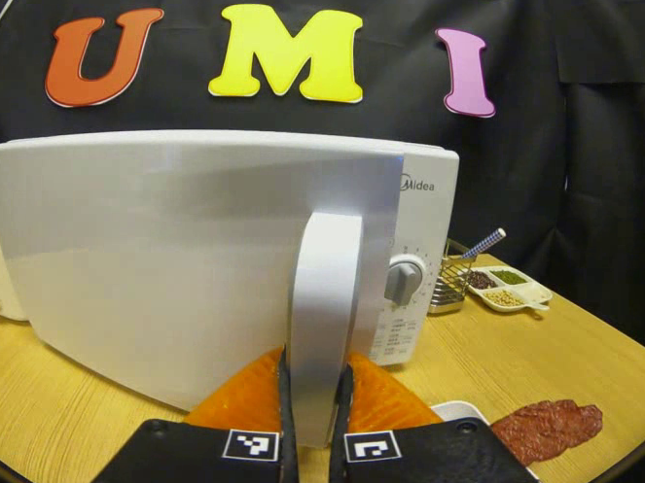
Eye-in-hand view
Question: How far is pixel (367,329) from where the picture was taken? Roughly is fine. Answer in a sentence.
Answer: The depth is 14 cm.

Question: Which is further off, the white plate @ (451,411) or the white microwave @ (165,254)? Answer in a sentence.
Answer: The white plate is the farther one.

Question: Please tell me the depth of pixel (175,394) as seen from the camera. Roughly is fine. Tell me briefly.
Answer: Around 17 cm.

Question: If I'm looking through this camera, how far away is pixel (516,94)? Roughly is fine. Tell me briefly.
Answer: 64 cm from the camera.

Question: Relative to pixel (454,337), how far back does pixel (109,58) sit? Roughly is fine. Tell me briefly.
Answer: Around 11 cm, I think.

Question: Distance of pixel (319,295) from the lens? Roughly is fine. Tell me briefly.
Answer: 10 cm from the camera.

